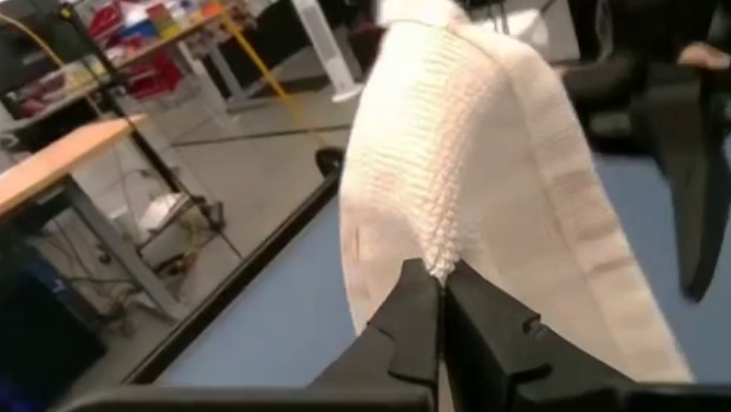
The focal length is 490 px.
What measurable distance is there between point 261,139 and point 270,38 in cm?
159.3

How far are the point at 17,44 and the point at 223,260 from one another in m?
1.579

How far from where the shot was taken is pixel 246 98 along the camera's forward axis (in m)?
5.408

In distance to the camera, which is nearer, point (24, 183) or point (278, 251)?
point (278, 251)

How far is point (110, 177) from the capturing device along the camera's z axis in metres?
3.113

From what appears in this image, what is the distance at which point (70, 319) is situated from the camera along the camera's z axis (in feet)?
7.754

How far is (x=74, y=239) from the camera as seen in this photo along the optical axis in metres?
2.913

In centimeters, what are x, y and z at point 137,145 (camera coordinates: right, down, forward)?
(-144.9, -38.5, 317.6)

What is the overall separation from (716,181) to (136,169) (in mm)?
3481

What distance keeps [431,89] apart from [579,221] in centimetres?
5.1

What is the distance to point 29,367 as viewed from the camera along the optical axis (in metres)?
2.246

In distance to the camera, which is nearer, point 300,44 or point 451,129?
point 451,129

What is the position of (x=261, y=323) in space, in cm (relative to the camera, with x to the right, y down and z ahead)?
(-10.5, 11.9, 50.2)

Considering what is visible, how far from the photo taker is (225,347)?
1.620 feet

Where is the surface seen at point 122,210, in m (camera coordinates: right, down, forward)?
(-1.507, 0.028, 3.104)

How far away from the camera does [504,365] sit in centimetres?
6.1

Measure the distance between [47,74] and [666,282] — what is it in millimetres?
3178

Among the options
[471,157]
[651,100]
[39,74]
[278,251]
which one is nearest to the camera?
[471,157]

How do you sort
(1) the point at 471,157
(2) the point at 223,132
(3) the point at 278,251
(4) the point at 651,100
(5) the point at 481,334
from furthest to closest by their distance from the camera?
(2) the point at 223,132 > (3) the point at 278,251 > (4) the point at 651,100 > (1) the point at 471,157 > (5) the point at 481,334

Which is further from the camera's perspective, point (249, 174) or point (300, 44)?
point (300, 44)

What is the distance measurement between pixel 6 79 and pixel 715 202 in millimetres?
3208

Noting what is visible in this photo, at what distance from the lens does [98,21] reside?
13.478ft

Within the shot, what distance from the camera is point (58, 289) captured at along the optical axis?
2367 mm
